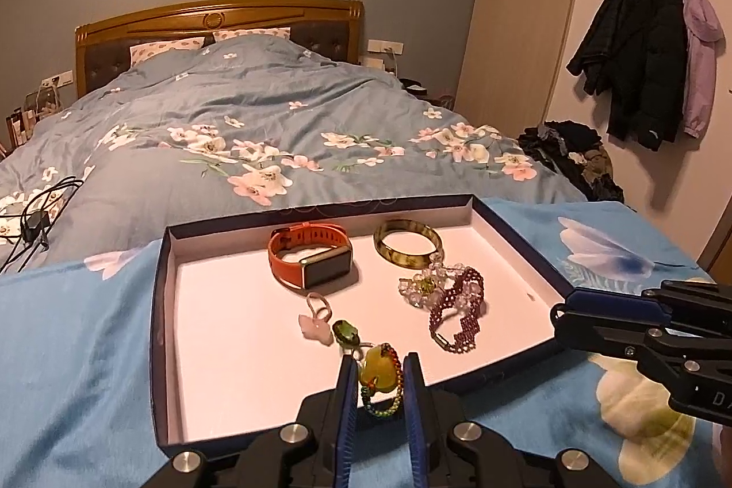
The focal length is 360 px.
Please check if the orange watch at (331, 264)'s width goes beyond 30 millimetres.
a) Yes
b) No
a
what depth is the pink charm at (315, 326) at
a) 966 millimetres
b) 464 millimetres
c) 2009 millimetres
d) 223 millimetres
d
Estimate how far from the lens the shallow white-lined tray at (241, 365) is.
a) 100 millimetres
b) 400 millimetres
c) 200 millimetres
d) 800 millimetres
c
